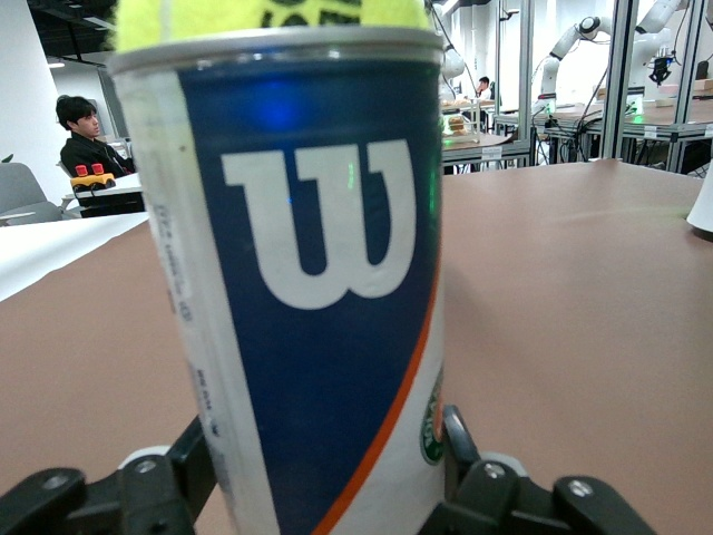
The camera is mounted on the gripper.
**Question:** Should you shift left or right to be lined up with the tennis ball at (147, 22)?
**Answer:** My answer: left.

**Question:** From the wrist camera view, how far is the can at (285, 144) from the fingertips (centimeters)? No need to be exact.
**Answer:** About 12cm straight-line.

